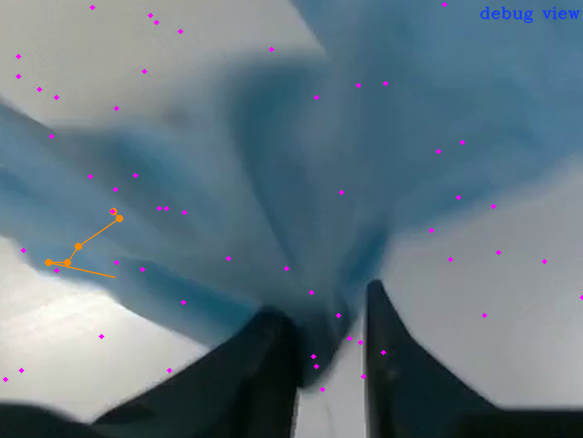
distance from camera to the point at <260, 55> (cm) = 36.0
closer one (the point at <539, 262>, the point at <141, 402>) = point at <141, 402>
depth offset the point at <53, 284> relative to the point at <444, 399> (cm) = 28.0
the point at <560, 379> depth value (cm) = 36.9
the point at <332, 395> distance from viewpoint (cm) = 36.5
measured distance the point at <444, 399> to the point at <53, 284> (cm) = 31.5
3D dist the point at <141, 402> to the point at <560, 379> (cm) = 34.4
